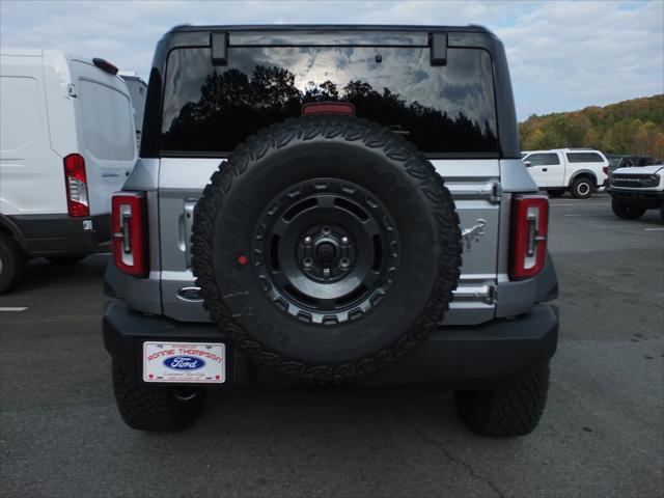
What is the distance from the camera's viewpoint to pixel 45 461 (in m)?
2.77

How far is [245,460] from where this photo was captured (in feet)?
9.16

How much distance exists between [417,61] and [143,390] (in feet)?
6.34

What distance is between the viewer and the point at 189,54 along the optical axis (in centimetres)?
252

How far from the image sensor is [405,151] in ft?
6.98

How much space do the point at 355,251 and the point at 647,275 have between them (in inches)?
261

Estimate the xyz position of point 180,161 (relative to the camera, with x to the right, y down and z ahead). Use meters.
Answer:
(-0.63, -0.36, 2.48)

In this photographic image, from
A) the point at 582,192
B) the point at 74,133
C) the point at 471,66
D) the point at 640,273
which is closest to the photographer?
the point at 471,66

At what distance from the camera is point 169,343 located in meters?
2.41

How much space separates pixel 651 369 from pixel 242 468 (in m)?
2.95

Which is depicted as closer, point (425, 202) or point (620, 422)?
point (425, 202)

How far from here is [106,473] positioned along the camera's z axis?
2666mm

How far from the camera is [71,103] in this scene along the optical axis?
19.1 feet

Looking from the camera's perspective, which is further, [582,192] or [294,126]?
[582,192]

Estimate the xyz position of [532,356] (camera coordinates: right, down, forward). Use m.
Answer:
(0.82, 0.44, 2.44)

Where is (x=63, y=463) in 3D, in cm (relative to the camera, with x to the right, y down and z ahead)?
(-123, 99, 275)

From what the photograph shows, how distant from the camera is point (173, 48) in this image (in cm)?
252

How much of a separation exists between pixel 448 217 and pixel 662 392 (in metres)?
2.47

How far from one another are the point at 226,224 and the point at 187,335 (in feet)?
1.84

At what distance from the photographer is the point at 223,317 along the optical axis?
2.17 meters

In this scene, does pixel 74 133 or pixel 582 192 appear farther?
pixel 582 192

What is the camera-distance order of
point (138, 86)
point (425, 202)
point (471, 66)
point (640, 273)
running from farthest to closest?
1. point (138, 86)
2. point (640, 273)
3. point (471, 66)
4. point (425, 202)

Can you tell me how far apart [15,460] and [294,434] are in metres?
1.31
